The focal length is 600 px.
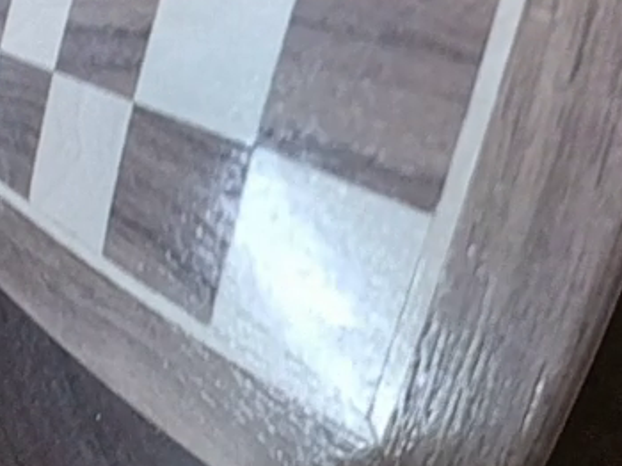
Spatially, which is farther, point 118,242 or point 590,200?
point 118,242

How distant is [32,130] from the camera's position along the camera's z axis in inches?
5.01

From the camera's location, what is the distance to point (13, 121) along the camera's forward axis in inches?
5.19

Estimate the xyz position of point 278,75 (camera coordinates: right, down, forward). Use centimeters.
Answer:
(-0.5, -2.3, 8.6)

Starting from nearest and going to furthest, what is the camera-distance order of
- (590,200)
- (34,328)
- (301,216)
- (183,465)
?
1. (590,200)
2. (301,216)
3. (183,465)
4. (34,328)

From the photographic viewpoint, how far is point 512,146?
6.5cm

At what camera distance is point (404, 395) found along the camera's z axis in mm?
76

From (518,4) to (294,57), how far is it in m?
0.03

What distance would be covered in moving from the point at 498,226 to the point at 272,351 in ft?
0.13

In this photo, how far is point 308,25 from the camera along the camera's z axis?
0.08m

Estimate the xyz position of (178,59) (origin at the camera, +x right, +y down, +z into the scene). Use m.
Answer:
(-0.023, -0.029, 0.098)

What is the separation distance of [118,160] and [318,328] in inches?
2.05

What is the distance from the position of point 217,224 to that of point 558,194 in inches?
2.08

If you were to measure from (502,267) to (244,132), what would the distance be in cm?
4.4

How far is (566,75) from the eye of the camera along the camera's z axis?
61 millimetres

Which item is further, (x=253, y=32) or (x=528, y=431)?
(x=253, y=32)

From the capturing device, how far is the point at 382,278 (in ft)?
0.25

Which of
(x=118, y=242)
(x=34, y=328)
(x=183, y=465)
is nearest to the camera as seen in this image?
(x=118, y=242)

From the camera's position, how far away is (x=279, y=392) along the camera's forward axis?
0.293 ft

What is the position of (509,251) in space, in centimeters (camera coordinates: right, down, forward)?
(2.3, 0.2, 6.6)

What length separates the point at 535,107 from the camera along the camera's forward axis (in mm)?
64

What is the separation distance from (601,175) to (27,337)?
174 millimetres
